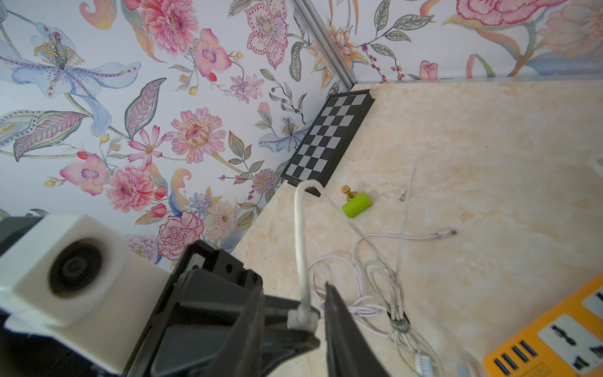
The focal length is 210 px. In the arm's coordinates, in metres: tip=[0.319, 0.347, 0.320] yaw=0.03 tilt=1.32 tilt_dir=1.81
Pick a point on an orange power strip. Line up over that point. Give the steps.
Orange power strip: pixel (530, 355)
Going straight down, the gripper lands at: (446, 369)
Error right in the picture ≈ 0.084 m
Error up in the picture ≈ 0.003 m
Picture right, in the arm's axes = (cos(yaw), sin(yaw)) = (cos(0.03), sin(0.03)) = (1.000, 0.030)
Picture up, in the arm's axes = (-sin(yaw), cos(yaw)) = (-0.030, 1.000)
Move = error right × picture right + error up × picture up = 0.084 × (1.000, 0.030) + 0.003 × (-0.030, 1.000) = (0.084, 0.006) m
Target = tip + move = (0.319, 0.347) + (0.084, 0.006) = (0.403, 0.353) m
Distance to move = √(0.084² + 0.006²) = 0.084 m
Lined up to begin with (within 0.02 m)? 0.084 ≥ 0.02, so no
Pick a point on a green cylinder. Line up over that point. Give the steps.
Green cylinder: pixel (359, 203)
Going straight down, the gripper lands at: (446, 369)
Error right in the picture ≈ -0.048 m
Error up in the picture ≈ 0.251 m
Picture right, in the arm's axes = (cos(yaw), sin(yaw)) = (cos(0.03), sin(0.03)) = (1.000, 0.030)
Picture up, in the arm's axes = (-sin(yaw), cos(yaw)) = (-0.030, 1.000)
Move = error right × picture right + error up × picture up = -0.048 × (1.000, 0.030) + 0.251 × (-0.030, 1.000) = (-0.056, 0.250) m
Target = tip + move = (0.319, 0.347) + (-0.056, 0.250) = (0.263, 0.597) m
Distance to move = √((-0.056)² + 0.250²) = 0.256 m
Lined up to begin with (within 0.02 m)? 0.256 ≥ 0.02, so no
